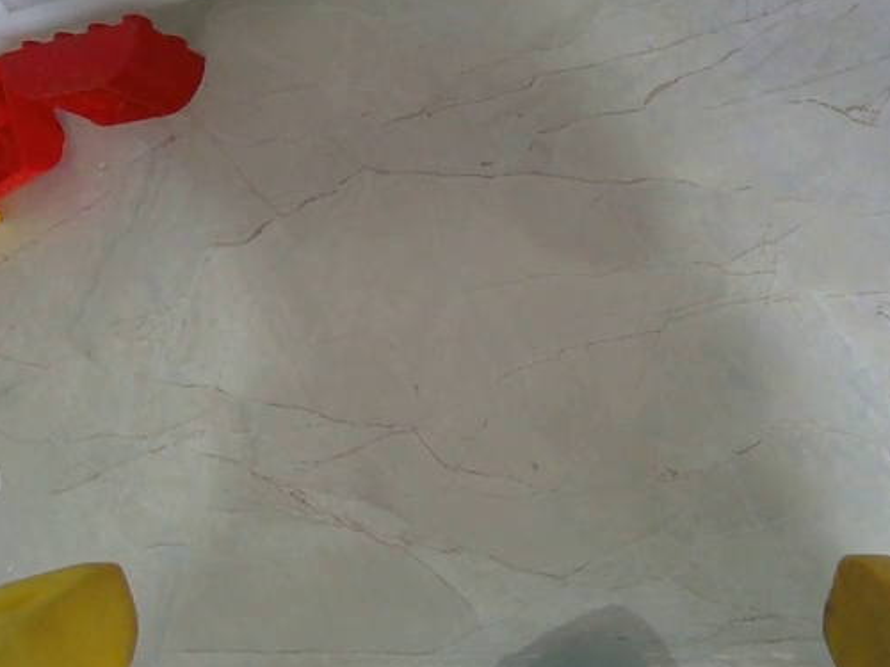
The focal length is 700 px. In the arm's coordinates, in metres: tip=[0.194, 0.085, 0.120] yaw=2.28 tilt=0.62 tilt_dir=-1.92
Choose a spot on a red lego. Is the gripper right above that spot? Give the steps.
Red lego: pixel (121, 73)
Where the gripper would land: (609, 485)
Offset right in the picture ≈ -0.150 m
Offset up in the picture ≈ 0.133 m
Picture right, in the arm's axes = (cos(yaw), sin(yaw)) = (cos(2.28), sin(2.28)) = (-0.651, 0.759)
Picture up, in the arm's axes = (-sin(yaw), cos(yaw)) = (-0.759, -0.651)
Move = offset right × picture right + offset up × picture up = -0.150 × (-0.651, 0.759) + 0.133 × (-0.759, -0.651) = (-0.003, -0.200) m
Goal = tip + move = (0.194, 0.085) + (-0.003, -0.200) = (0.191, -0.115) m
Distance to move = √((-0.003)² + (-0.200)²) = 0.200 m
Lined up (within 0.02 m)? 0.200 ≥ 0.02, so no
